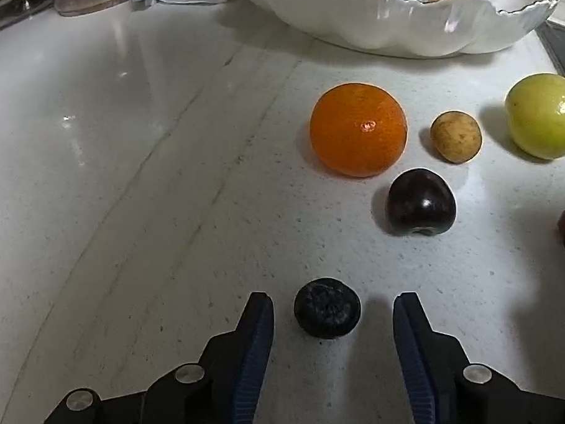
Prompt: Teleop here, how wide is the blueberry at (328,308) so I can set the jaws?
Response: ~1 inch

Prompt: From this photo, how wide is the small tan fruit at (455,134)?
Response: ~1 inch

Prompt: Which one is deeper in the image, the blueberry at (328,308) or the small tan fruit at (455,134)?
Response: the small tan fruit

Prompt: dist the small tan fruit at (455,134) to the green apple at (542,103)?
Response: ~2 inches

